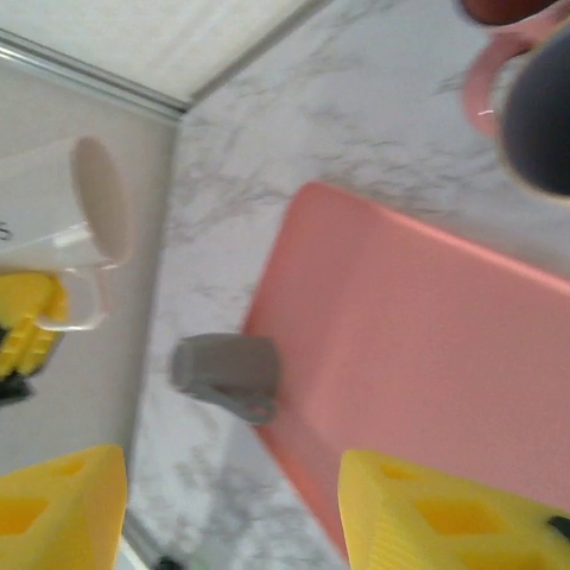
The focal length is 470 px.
In the wrist camera image, pointing straight at the handle at <506, 46> requires the gripper to move up.
Measured sideways from the fingers, the position of the white mug at <46, 208> is 10.5 cm to the left.
To line up with the handle at <506, 46>, the gripper must shift right.
Seen from the wrist camera, the white mug at <46, 208> sits off the gripper axis vertically, at 0.4 cm up.
The approach-axis offset between the TCP and the white mug at <46, 208> is 18.4 cm.
Only counting the approach direction, the handle at <506, 46> is forward of the fingertip plane by 18.8 cm.
